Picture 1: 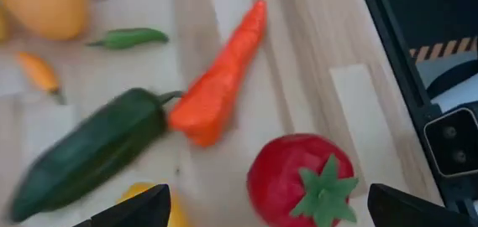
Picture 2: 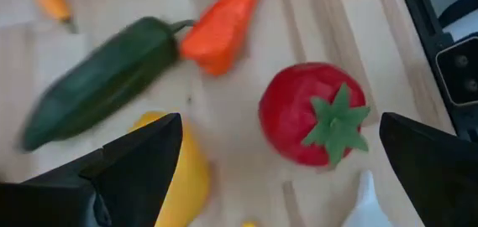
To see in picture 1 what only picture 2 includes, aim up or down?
down
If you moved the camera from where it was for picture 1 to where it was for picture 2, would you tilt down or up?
down
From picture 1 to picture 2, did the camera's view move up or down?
down
